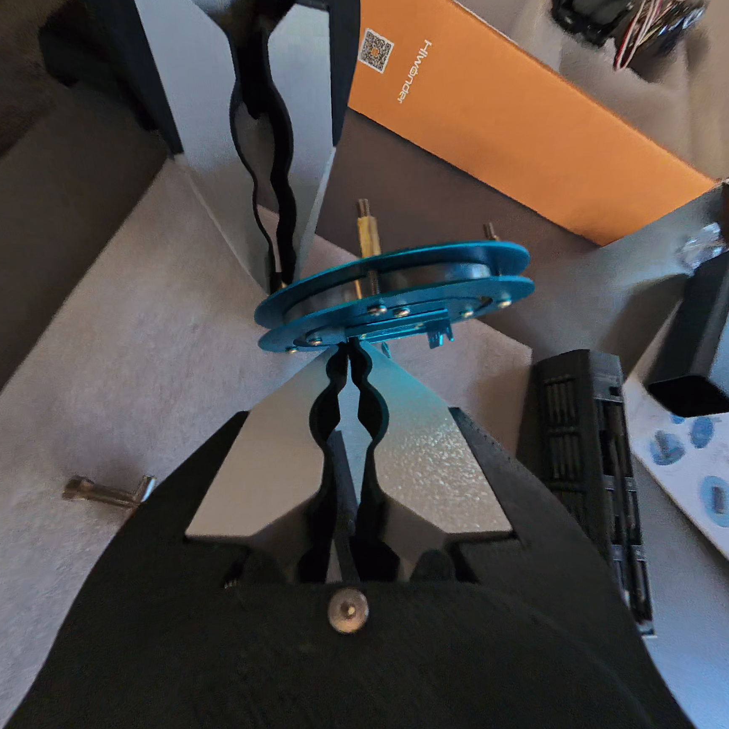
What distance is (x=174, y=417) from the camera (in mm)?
172

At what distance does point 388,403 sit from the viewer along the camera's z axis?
0.319 feet

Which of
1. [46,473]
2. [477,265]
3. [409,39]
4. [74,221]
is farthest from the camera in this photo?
[409,39]

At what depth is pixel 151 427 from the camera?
0.167m

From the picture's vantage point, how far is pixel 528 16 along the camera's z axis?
280 millimetres

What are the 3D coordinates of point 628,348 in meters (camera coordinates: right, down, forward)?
(0.233, -0.014, 0.312)

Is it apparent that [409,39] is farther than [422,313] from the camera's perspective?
Yes

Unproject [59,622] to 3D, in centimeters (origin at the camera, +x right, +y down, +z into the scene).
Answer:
(-13.0, 11.0, 13.7)

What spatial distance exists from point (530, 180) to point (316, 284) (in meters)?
0.268

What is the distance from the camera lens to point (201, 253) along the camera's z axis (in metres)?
0.199

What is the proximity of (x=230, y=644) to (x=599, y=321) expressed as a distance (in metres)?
0.355

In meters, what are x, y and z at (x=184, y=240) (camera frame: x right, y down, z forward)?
(-0.107, -0.073, 0.198)

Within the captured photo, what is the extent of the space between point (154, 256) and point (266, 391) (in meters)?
0.099

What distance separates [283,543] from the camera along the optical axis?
0.066m

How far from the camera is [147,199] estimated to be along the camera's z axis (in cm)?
19.7

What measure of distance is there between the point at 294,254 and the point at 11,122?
124.9cm

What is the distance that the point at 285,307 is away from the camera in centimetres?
11.9

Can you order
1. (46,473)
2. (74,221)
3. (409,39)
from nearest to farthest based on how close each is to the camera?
(46,473)
(74,221)
(409,39)

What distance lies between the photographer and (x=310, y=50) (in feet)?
0.417

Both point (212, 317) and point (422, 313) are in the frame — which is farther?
point (212, 317)

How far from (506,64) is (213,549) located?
0.966 feet

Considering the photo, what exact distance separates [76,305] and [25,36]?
4.484 ft

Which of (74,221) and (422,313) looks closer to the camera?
(422,313)
